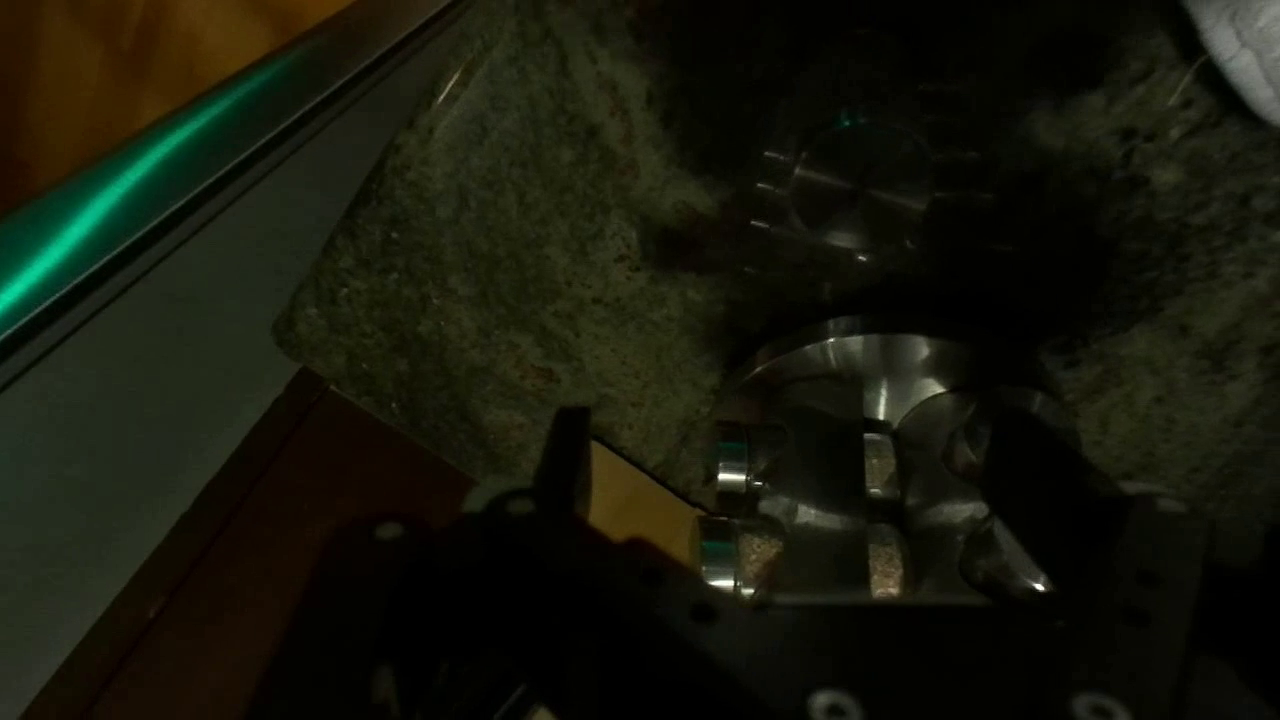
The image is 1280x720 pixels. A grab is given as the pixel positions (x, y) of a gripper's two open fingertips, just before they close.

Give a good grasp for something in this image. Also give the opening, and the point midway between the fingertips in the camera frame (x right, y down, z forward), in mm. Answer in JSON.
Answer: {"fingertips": [[744, 164], [958, 137]], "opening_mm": 80, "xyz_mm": [78, -82, 284]}

